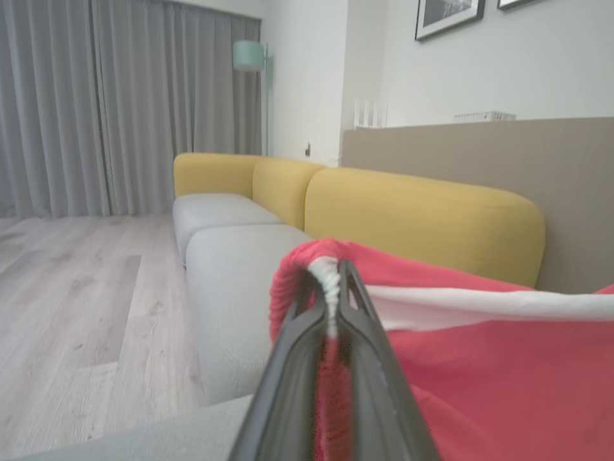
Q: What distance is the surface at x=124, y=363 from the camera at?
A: About 113.0 centimetres from the camera.
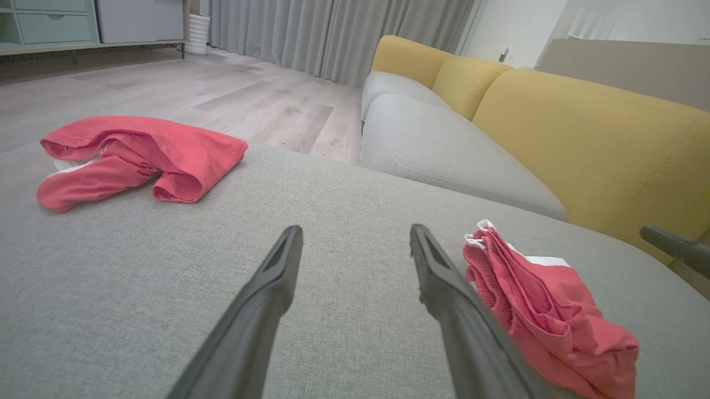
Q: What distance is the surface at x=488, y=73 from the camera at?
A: About 159.8 centimetres from the camera.
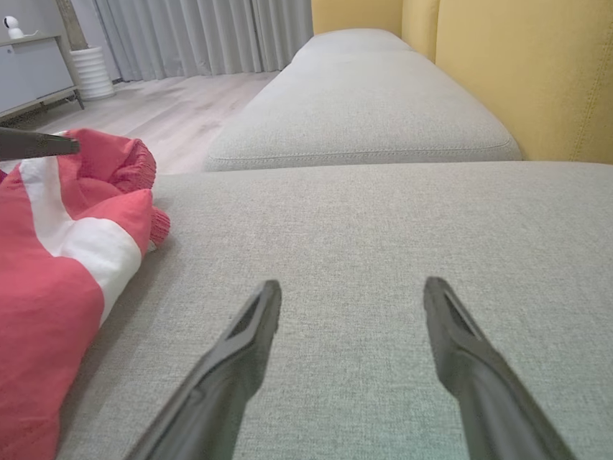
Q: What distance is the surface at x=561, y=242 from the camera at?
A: About 24.1 centimetres from the camera.
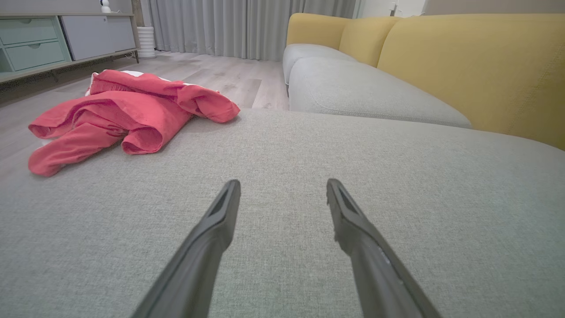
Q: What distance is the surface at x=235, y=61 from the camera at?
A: About 317.4 centimetres from the camera.
